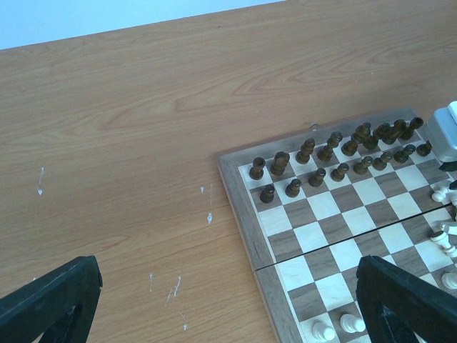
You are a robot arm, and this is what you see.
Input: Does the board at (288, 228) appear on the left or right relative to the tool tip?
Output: right
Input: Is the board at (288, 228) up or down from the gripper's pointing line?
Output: down
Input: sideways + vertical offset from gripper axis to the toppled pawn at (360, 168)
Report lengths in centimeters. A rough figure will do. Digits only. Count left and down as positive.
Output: -16, 6
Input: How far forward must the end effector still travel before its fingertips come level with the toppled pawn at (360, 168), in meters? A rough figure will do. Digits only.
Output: 0.24
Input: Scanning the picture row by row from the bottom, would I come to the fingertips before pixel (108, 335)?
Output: no
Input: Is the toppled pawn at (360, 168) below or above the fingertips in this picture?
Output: above
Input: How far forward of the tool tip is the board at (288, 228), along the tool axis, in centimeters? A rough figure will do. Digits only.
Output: 19
